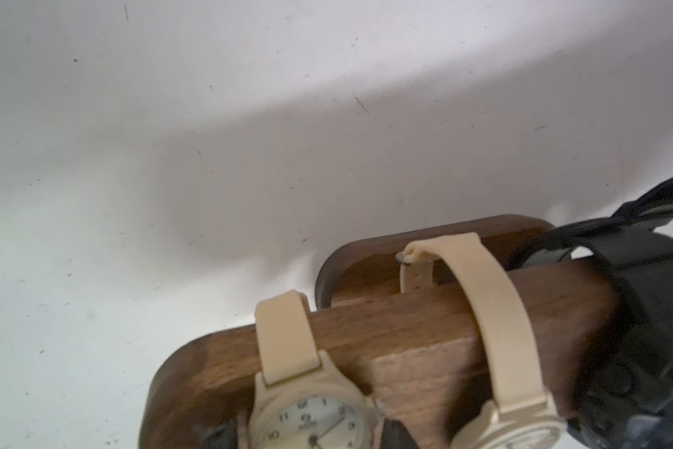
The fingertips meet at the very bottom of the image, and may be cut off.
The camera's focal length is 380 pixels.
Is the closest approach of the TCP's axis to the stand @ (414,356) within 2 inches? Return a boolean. true
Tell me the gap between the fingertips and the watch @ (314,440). Right now, the watch @ (314,440) is 5 millimetres from the gripper tips.
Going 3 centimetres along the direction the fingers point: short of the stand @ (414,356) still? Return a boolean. false
